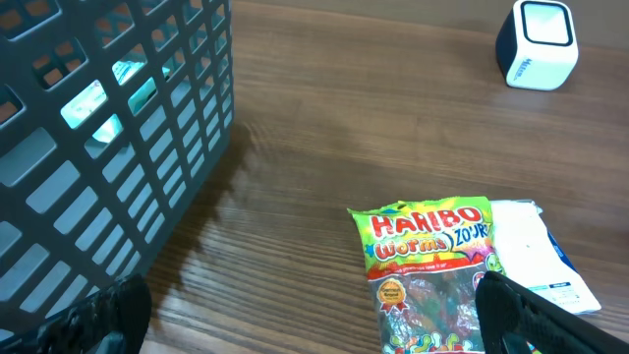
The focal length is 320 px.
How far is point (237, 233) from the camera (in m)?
0.329
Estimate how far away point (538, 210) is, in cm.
32.7
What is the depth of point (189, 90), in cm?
24.7
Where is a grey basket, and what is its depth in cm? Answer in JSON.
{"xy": [66, 250], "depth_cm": 17.1}
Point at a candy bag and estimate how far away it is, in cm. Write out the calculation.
Position in the image: (430, 257)
Edge pixels: (371, 289), (500, 266)
Size in the image = √((500 − 371)² + (289 − 266)²) = 131 px
Physical size ≈ 11.5 cm
Distance = focal length × physical size / size in the image = 320 × 11.5 / 131 = 28.1 cm
